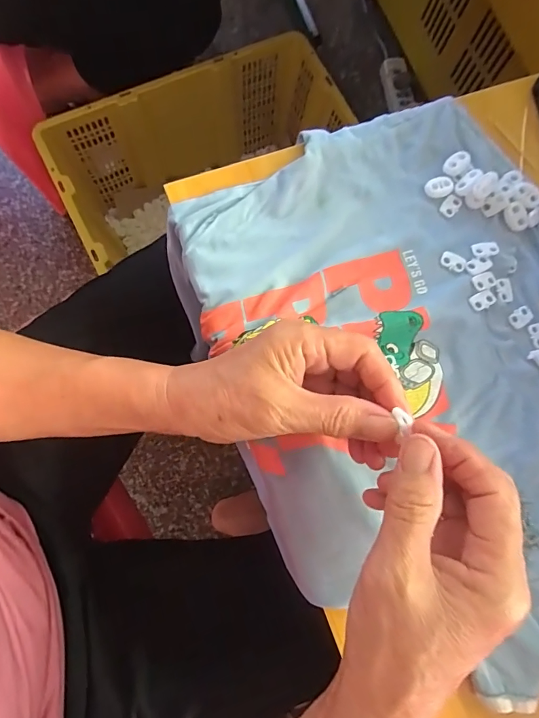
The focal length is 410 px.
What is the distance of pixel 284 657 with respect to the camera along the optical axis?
0.333 m

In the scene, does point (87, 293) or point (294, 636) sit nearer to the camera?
point (294, 636)

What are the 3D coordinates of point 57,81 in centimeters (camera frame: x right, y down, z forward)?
(-35.5, -46.4, 68.4)

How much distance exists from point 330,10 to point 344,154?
1.003 metres

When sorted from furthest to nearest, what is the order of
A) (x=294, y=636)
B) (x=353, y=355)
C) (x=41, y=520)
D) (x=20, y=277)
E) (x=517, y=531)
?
(x=20, y=277), (x=41, y=520), (x=294, y=636), (x=353, y=355), (x=517, y=531)

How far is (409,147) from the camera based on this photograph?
325 millimetres

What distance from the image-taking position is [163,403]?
0.764 ft

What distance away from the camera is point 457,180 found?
318 mm

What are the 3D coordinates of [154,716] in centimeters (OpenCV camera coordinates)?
(-8.8, 27.3, 31.2)

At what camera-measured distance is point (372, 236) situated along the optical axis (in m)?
0.309

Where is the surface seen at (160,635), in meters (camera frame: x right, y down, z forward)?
(-0.095, 0.242, 0.358)

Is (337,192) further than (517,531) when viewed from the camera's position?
Yes

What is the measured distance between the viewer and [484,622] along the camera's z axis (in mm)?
165

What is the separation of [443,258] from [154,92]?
1.902 feet

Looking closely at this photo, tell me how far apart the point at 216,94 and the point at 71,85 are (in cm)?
25.0

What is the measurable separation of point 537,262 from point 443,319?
97 millimetres

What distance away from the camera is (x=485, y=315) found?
30.1cm

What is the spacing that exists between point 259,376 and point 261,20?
3.800 feet

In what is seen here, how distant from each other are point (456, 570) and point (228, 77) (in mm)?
767

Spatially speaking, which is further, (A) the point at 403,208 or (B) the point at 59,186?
(B) the point at 59,186

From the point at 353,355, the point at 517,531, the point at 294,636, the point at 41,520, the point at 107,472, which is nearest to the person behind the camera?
the point at 517,531

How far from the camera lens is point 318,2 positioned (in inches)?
40.44

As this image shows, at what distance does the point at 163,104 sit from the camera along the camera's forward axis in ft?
2.200
